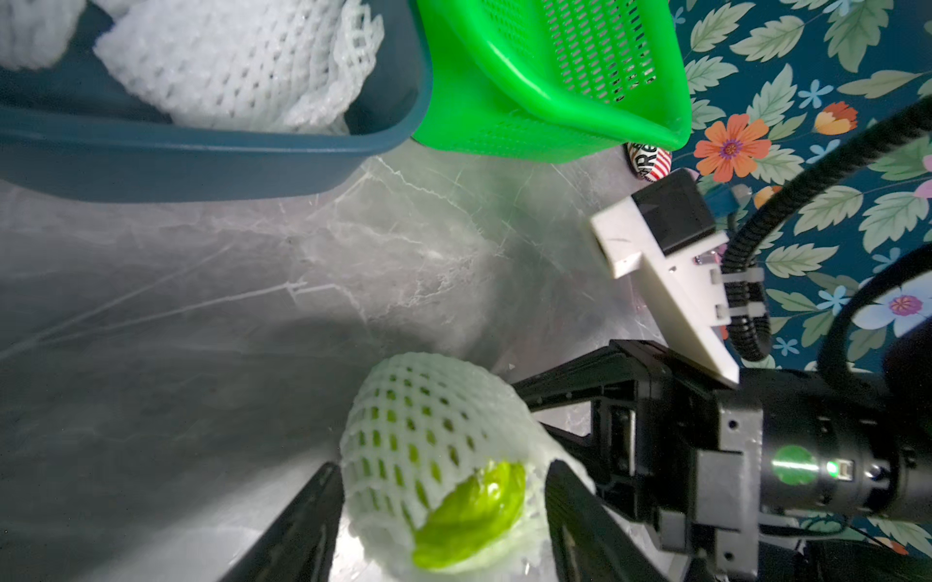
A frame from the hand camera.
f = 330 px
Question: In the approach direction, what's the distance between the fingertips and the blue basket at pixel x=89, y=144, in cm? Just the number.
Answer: 1.6

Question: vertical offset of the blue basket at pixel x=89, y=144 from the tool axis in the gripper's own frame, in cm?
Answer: 8.3 up

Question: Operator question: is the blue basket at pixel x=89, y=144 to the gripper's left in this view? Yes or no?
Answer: yes

